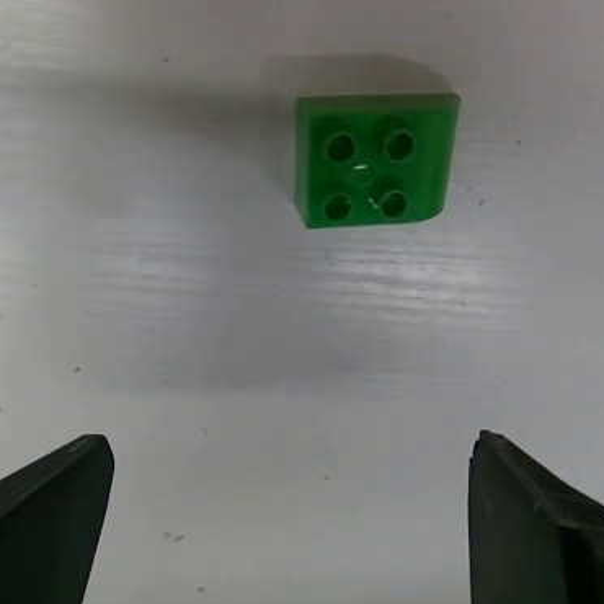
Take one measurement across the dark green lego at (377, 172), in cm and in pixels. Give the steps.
True size ≈ 3.4 cm
Opposite edges: (376, 97), (379, 224)
Size in the image = √((379 - 376)² + (224 - 97)²) = 127 px
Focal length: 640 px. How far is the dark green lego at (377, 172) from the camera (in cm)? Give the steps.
Distance from the camera = focal length · true size / size in the image = 640 · 3.4 / 127 = 17.1 cm
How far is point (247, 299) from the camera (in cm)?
21.3
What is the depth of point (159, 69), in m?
0.168
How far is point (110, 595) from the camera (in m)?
0.290
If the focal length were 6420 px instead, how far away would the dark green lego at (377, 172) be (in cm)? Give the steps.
Distance from the camera = focal length · true size / size in the image = 6420 · 3.4 / 127 = 171.9 cm
